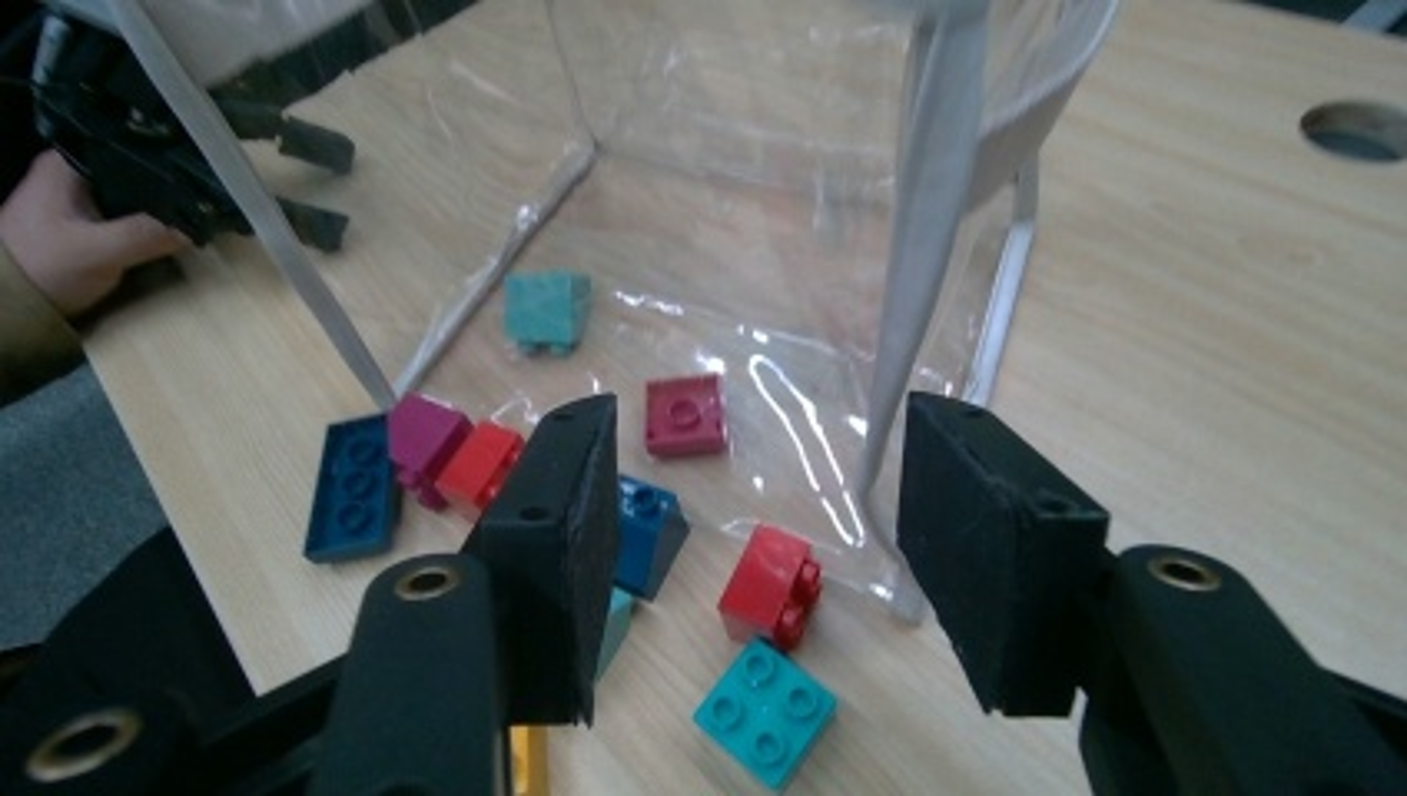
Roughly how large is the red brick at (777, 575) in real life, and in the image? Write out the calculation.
True size ~ 3.4 cm
Opposite edges: (753, 635), (795, 534)
Apparent size = sqrt((795 - 753)**2 + (635 - 534)**2) = 109 px
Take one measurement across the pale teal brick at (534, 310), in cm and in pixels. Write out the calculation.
True size ~ 3.5 cm
Opposite edges: (507, 308), (586, 315)
Apparent size = sqrt((586 - 507)**2 + (315 - 308)**2) = 79 px
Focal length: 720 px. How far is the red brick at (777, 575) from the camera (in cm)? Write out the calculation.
Distance = focal length * true size / apparent size = 720 * 3.4 / 109 = 22.5 cm
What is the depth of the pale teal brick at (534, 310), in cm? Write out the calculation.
Distance = focal length * true size / apparent size = 720 * 3.5 / 79 = 31.9 cm
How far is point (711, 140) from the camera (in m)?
0.41
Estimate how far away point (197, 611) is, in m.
0.36
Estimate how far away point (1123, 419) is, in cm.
27.2
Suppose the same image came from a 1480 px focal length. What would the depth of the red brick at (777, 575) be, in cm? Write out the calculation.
Distance = focal length * true size / apparent size = 1480 * 3.4 / 109 = 46.2 cm
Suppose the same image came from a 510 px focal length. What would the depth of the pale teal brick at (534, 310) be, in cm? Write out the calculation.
Distance = focal length * true size / apparent size = 510 * 3.5 / 79 = 22.6 cm
